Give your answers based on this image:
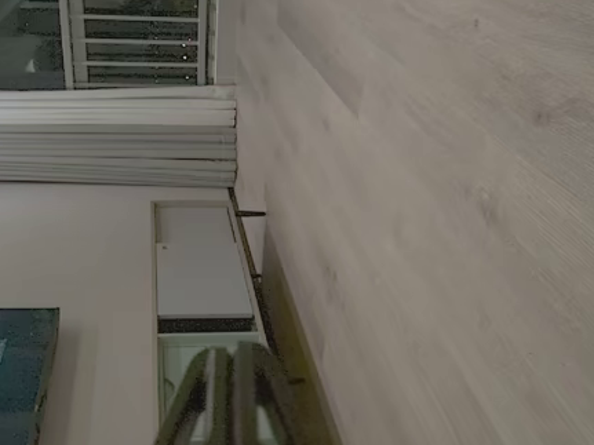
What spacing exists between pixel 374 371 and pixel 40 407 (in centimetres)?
116.6

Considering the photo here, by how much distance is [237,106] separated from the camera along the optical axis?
13.380ft

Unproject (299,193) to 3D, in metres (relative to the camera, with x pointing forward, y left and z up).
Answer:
(2.433, -0.007, 0.096)

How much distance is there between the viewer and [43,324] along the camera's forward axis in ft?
8.263

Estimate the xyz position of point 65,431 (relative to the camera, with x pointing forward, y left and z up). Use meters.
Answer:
(2.150, 0.755, -0.689)

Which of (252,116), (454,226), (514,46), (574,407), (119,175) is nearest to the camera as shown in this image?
(574,407)

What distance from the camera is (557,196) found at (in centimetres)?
89.0

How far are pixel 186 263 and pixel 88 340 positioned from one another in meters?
0.538

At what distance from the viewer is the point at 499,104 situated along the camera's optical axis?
1.037m

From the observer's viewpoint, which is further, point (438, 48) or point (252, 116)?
point (252, 116)

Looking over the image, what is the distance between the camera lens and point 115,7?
4.275 metres

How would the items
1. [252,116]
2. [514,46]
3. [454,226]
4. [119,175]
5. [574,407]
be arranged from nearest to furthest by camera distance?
[574,407] → [514,46] → [454,226] → [252,116] → [119,175]

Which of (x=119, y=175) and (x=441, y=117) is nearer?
(x=441, y=117)

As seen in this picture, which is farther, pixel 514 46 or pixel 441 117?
pixel 441 117

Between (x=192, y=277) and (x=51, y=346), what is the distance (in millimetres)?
583

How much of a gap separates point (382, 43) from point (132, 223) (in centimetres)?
230.0

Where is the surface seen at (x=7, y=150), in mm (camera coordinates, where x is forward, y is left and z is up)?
(3973, 1727, 425)

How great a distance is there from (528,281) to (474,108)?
30.7 cm

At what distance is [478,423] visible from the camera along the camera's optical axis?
110.9 centimetres

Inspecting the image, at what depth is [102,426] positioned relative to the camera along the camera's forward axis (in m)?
2.189

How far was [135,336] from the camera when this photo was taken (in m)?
2.634

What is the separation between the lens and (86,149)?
402.4 centimetres

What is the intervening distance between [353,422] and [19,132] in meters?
2.984
